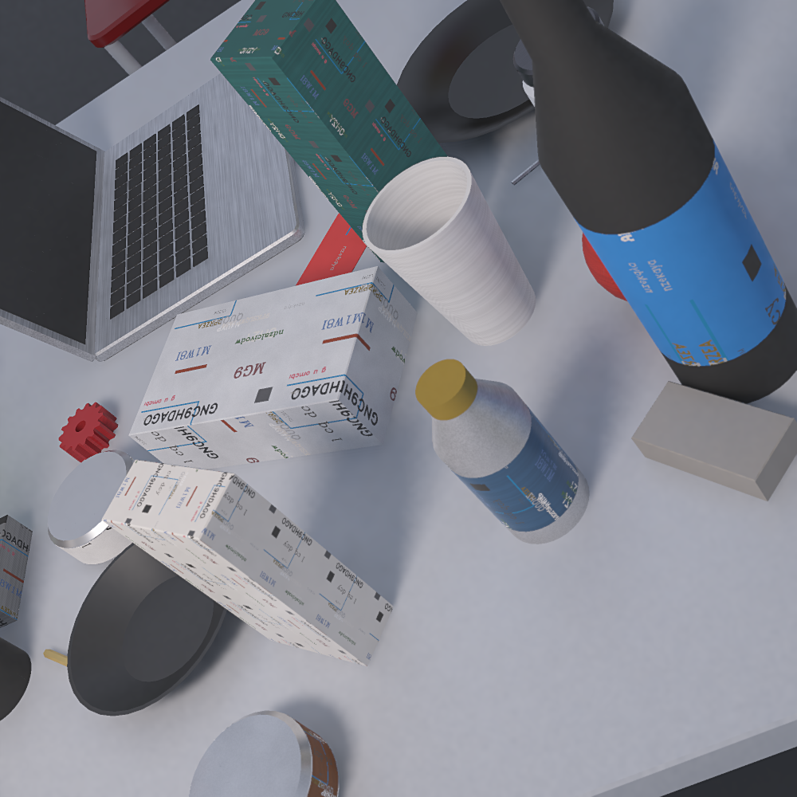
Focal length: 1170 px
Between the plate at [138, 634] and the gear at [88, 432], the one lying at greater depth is the gear.
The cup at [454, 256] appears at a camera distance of 717 mm.
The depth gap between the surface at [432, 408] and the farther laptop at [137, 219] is 541 mm.
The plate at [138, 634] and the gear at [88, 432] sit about 217 mm from each other.
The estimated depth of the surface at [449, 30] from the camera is 1020 mm.
